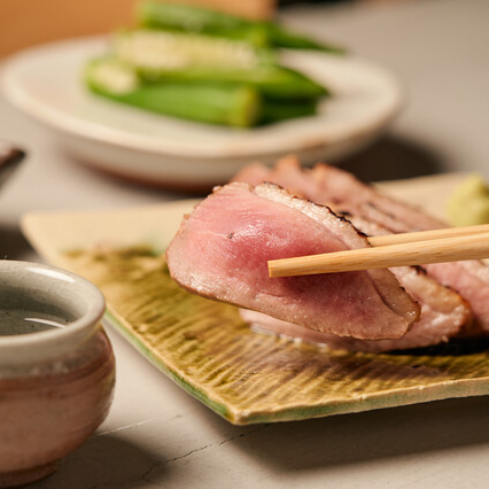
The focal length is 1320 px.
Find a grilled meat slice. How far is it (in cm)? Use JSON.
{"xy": [284, 233], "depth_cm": 32.6}
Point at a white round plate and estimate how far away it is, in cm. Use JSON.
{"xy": [195, 140], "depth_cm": 47.1}
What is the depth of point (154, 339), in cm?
34.1
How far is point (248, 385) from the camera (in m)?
0.320
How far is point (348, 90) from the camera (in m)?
0.524
